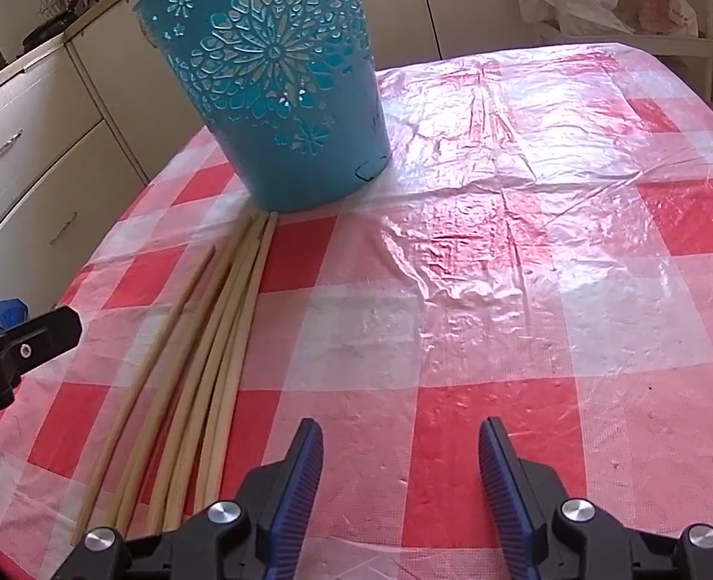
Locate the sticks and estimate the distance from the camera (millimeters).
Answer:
(217, 361), 189 millimeters

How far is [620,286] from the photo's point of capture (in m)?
0.148

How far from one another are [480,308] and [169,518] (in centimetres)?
14.6

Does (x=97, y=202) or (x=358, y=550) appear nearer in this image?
(x=358, y=550)

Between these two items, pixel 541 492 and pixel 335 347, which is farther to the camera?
pixel 335 347

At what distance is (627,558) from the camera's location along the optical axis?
5.4 centimetres

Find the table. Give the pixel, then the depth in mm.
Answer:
[644,312], 136 mm

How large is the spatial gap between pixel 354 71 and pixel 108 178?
139.6 centimetres

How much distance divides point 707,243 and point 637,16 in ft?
2.888

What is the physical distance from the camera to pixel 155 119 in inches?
49.22

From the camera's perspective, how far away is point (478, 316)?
162 mm

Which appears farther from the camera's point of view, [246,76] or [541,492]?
[246,76]

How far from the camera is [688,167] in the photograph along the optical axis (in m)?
0.182

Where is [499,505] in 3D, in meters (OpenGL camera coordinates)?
(0.033, -0.051, -0.089)

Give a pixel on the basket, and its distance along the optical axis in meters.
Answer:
(273, 87), 0.199 meters

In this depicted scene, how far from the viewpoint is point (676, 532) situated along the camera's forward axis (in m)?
0.081

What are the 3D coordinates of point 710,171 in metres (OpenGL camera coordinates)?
(0.193, 0.072, -0.173)

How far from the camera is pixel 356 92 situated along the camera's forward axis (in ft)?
0.731

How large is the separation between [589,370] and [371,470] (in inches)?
3.17

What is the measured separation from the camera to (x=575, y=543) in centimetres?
6.3
